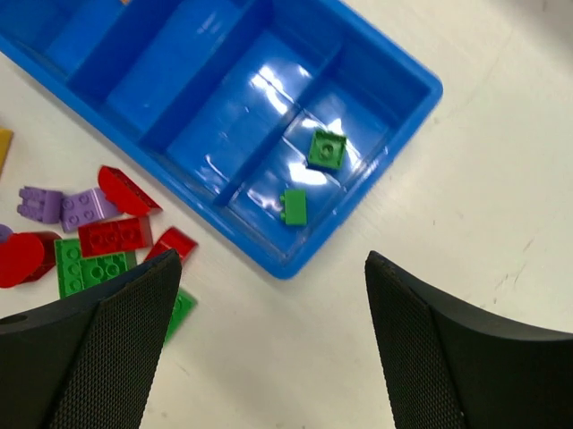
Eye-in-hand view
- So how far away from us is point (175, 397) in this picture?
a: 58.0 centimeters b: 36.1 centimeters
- b
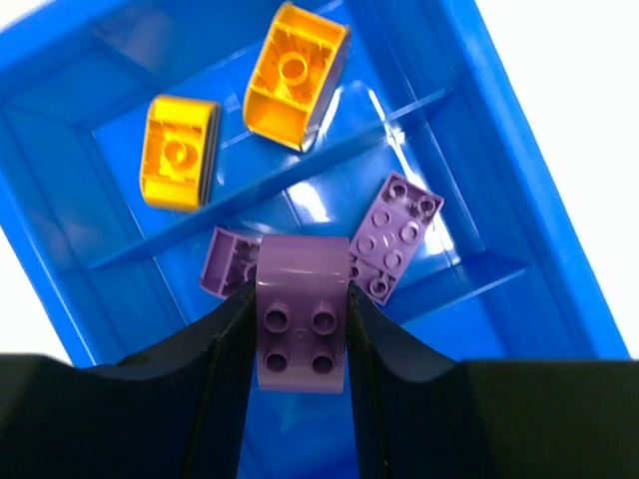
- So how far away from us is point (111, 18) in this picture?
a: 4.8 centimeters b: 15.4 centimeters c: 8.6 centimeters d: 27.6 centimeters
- b
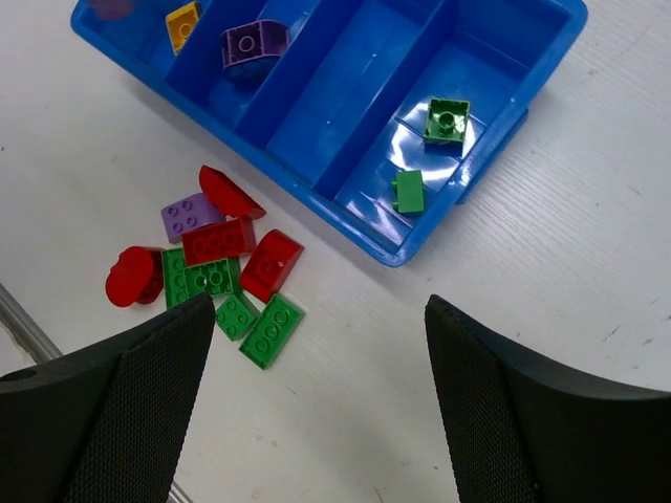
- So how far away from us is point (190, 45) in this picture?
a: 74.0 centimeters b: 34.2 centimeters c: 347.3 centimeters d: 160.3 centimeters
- b
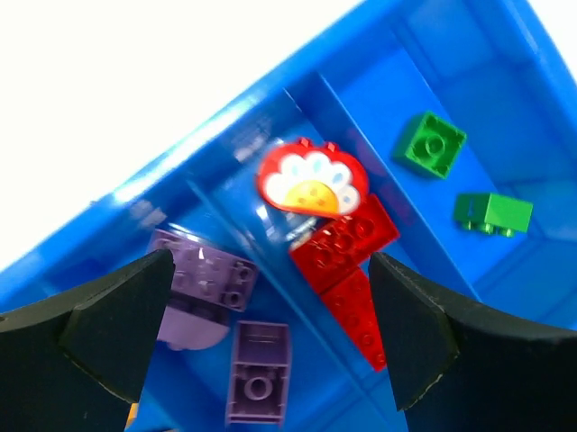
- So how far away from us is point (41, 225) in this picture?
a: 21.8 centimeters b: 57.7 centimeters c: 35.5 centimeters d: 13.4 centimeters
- a
